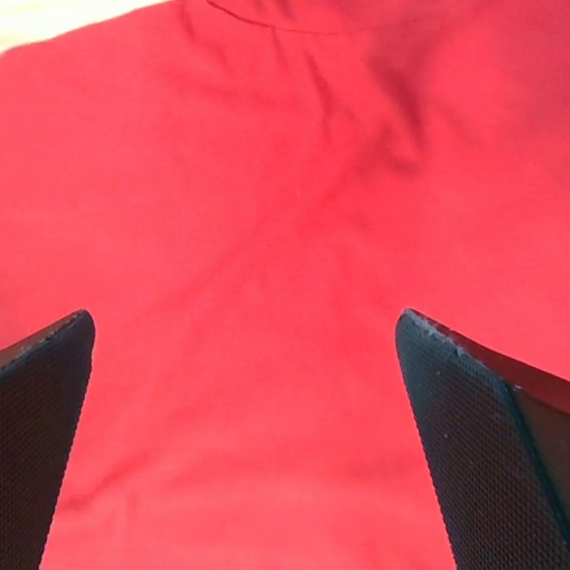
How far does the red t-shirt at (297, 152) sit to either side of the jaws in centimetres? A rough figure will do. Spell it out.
right: three centimetres
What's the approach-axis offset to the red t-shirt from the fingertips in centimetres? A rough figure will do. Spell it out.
sixteen centimetres
